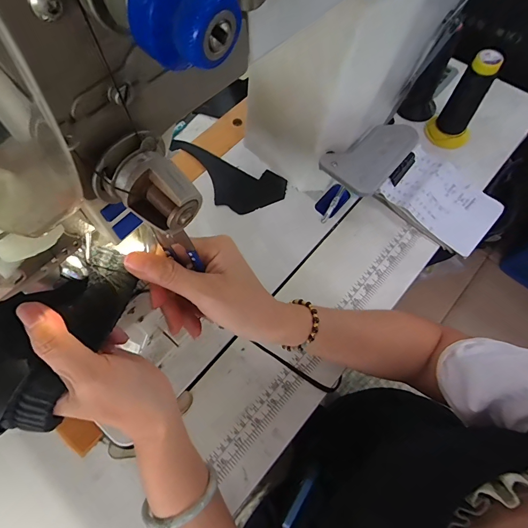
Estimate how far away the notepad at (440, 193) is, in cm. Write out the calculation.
Endpoints: (393, 173), (480, 241)
Actual size ≈ 14.8 cm
Size in pixels = √((480 - 393)² + (241 - 173)²) = 110 px
Focal length ≈ 350 px
Depth = focal length · actual size / size in pixels = 350 · 14.8 / 110 = 47.1 cm
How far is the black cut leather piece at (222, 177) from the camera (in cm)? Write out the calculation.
Endpoints: (170, 149), (286, 190)
Actual size ≈ 16.8 cm
Size in pixels = √((286 - 170)² + (190 - 149)²) = 123 px
Depth = focal length · actual size / size in pixels = 350 · 16.8 / 123 = 47.8 cm
